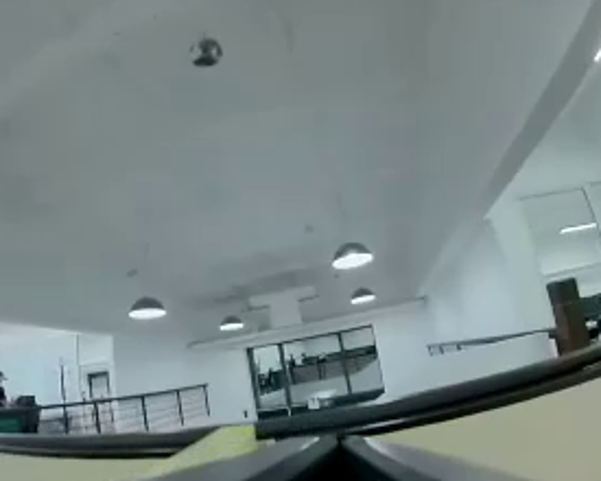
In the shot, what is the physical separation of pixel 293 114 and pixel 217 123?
2.517 feet

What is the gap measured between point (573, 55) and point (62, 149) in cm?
418.3

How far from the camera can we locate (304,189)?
14.909 ft

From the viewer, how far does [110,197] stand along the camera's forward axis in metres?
4.000

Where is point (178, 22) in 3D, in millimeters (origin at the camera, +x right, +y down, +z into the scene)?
(-931, -1612, 2237)

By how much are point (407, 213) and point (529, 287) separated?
9.132ft

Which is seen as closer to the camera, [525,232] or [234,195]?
[525,232]

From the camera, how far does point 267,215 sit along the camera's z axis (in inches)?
194.91

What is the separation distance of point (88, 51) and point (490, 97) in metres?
2.953

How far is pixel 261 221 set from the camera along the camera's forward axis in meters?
5.052

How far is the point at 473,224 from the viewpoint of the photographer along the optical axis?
3078 millimetres

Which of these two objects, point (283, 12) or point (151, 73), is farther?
point (151, 73)

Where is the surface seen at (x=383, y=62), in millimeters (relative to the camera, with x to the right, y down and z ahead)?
(717, -1649, 2820)

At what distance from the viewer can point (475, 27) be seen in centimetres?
184.8

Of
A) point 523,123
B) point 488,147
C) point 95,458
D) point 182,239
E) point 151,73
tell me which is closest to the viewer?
point 95,458

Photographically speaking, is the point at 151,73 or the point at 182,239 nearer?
the point at 151,73

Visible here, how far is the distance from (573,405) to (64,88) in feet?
11.843

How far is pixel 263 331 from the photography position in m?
6.523

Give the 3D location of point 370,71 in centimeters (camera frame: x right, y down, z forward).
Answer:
(61.1, -158.7, 289.6)

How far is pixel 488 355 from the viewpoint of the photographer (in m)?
1.763

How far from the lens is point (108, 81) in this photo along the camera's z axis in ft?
8.458

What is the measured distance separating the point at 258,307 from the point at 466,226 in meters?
4.473

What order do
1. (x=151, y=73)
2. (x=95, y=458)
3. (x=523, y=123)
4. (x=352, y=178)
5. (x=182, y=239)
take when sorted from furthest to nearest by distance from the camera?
(x=182, y=239)
(x=352, y=178)
(x=151, y=73)
(x=523, y=123)
(x=95, y=458)
